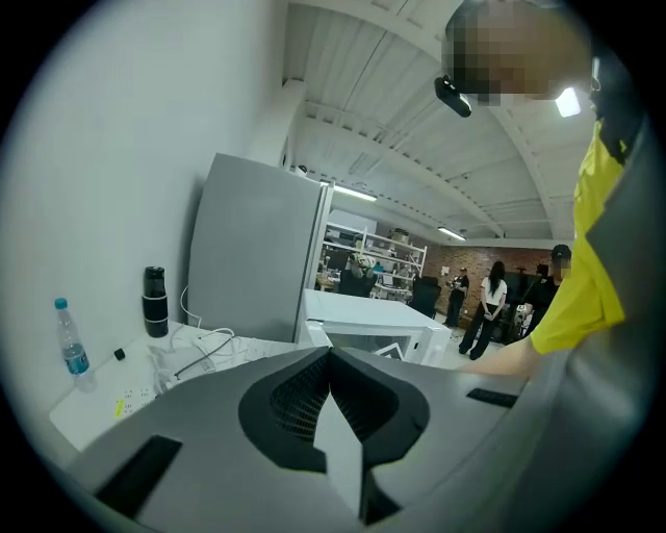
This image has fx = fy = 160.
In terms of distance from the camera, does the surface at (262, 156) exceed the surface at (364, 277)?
no
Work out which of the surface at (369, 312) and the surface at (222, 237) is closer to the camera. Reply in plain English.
The surface at (369, 312) and the surface at (222, 237) differ in depth, and the closer of them is the surface at (369, 312).
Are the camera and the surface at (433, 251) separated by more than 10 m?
no
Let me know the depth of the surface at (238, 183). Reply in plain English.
The surface at (238, 183) sits 0.540 m from the camera.
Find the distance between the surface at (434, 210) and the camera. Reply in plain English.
Measured from the camera, the surface at (434, 210) is 3.598 m away.
